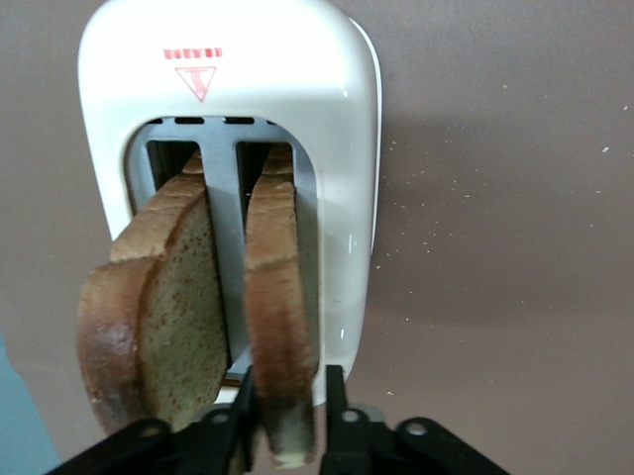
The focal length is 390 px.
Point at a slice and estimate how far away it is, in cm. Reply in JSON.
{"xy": [273, 294], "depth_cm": 12.4}
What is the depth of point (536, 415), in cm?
40.3
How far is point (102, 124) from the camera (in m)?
0.163
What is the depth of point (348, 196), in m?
0.163
